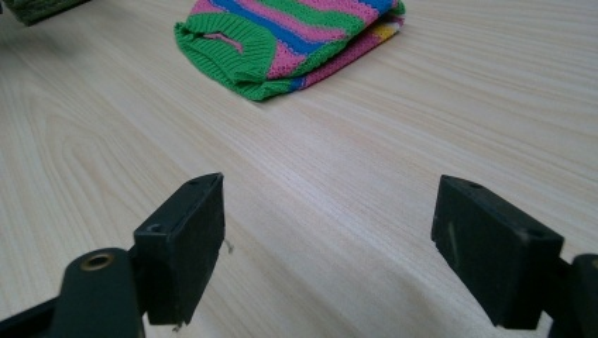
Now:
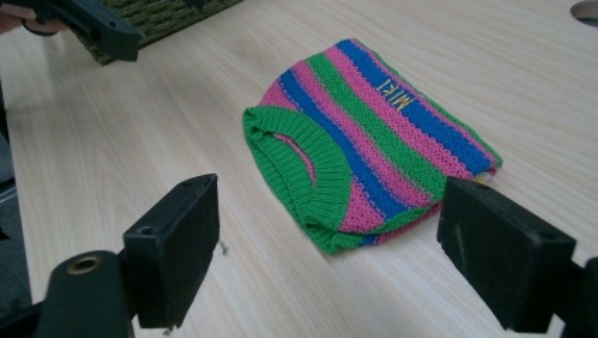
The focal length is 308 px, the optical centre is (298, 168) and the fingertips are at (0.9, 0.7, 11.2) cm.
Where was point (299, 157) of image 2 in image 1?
[229, 43]
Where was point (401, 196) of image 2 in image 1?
[319, 39]
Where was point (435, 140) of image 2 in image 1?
out of view
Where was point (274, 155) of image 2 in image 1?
[206, 49]
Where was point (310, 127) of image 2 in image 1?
[237, 21]
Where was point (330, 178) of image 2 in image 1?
[257, 48]
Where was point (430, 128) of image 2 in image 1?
out of view
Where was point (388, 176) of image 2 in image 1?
[308, 33]
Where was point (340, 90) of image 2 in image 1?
out of view
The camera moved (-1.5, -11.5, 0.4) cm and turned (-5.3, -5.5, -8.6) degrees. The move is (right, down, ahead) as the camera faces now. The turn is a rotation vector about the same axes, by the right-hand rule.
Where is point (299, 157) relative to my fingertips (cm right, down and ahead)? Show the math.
Same point in image 1: (229, 43)
Lens distortion: small
Corrected for the turn = (229, 43) rotated by (5.3, 5.5, 8.6) degrees = (279, 3)
Shift in y = 3 - 157 = -154 px
Pixels from centre = 3 - 168 = -165 px
Depth = (focal length * move down - pixels from centre * move ahead) / shift = (308 * (-11.5) - (-165) * 0.4) / (-154) = (-3542 - (-66)) / (-154) = -3476 / (-154) = 22.6 cm
Right of the camera = (x - centre x) * depth / focal length = (299 - 298) * 22.6 / 308 = 0.1 cm
Down from the camera = (y - centre y) * depth / focal length = (157 - 168) * 22.6 / 308 = -0.8 cm
From the fingertips = (right, down, depth) - fingertips = (0.1, -0.8, 22.6) - (0.9, 0.7, 11.2) = (-0.8, -1.5, 11.4) cm
If I closed now, would that point be between the fingertips? no
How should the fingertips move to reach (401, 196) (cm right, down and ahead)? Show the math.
Same point in image 1: (319, 39)
Lens distortion: small
Corrected for the turn = (319, 39) rotated by (5.3, 5.5, 8.6) degrees = (373, 9)
Shift in y = 9 - 196 = -187 px
Pixels from centre = 9 - 168 = -159 px
Depth = (focal length * move down - pixels from centre * move ahead) / shift = (308 * (-11.5) - (-159) * 0.4) / (-187) = (-3542 - (-63.6)) / (-187) = -3478.4 / (-187) = 18.6 cm
Right of the camera = (x - centre x) * depth / focal length = (401 - 298) * 18.6 / 308 = 6.2 cm
Down from the camera = (y - centre y) * depth / focal length = (196 - 168) * 18.6 / 308 = 1.7 cm
From the fingertips = (right, down, depth) - fingertips = (6.2, 1.7, 18.6) - (0.9, 0.7, 11.2) = (5.3, 1.0, 7.4) cm
If I closed now, would that point be between the fingertips? no
